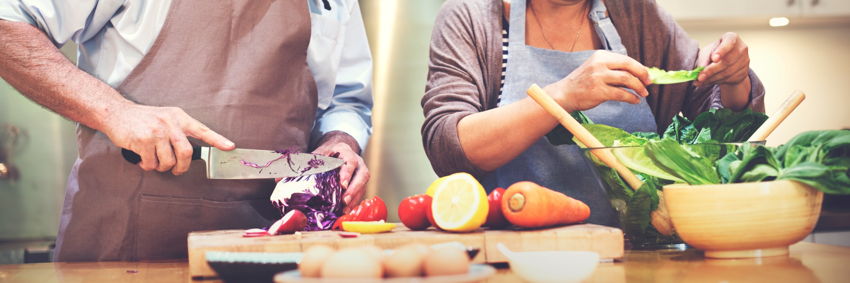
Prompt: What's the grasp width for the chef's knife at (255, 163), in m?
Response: 0.046

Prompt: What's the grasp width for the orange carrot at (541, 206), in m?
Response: 0.055

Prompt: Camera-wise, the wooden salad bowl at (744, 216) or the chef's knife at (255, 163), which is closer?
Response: wooden salad bowl

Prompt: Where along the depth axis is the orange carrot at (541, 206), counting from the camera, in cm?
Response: 81.1

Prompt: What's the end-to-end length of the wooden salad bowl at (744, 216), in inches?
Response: 7.1

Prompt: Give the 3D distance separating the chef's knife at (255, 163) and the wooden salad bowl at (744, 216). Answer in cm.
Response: 73.3

